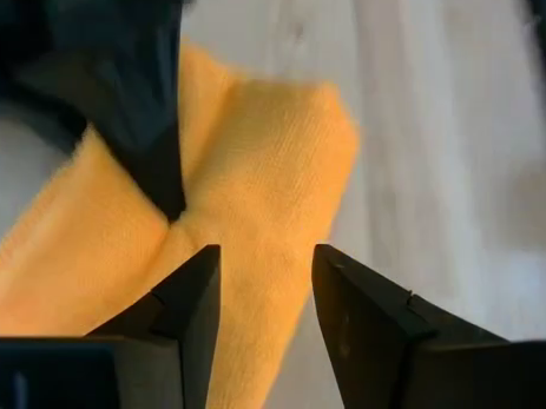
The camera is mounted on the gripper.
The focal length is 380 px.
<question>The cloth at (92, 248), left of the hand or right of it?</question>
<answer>left</answer>
